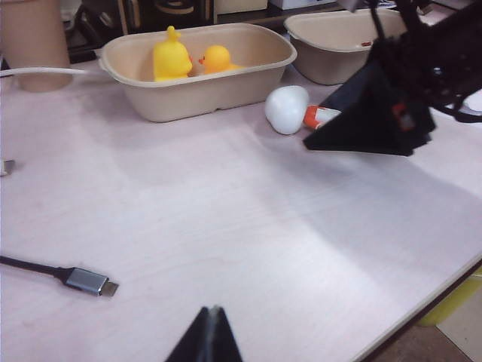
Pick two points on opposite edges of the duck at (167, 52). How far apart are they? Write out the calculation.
True size ≈ 3.5 cm
Edge pixels: (153, 55), (187, 50)
Apparent size = √((187 − 153)² + (55 − 50)²) = 34 px
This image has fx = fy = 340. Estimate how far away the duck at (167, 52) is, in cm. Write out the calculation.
Distance = focal length × true size ÷ apparent size = 340 × 3.5 ÷ 34 = 35.0 cm
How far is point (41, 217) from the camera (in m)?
0.236
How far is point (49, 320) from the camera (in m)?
0.186
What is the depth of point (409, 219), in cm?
25.5
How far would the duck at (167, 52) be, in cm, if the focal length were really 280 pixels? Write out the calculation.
Distance = focal length × true size ÷ apparent size = 280 × 3.5 ÷ 34 = 28.8 cm
